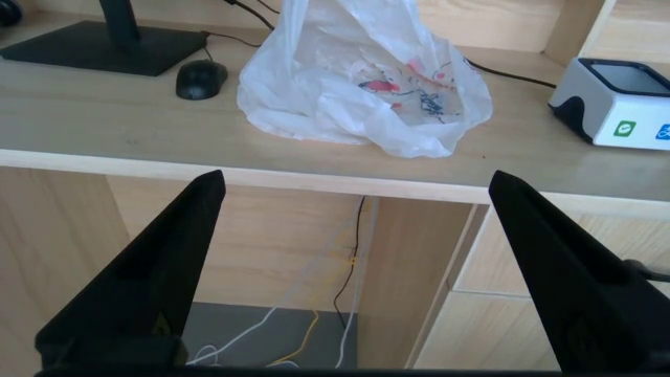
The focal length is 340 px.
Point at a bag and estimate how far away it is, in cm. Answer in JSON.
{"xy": [356, 72], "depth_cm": 50.0}
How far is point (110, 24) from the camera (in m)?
0.509
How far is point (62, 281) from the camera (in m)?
0.789
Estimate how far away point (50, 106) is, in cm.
36.7
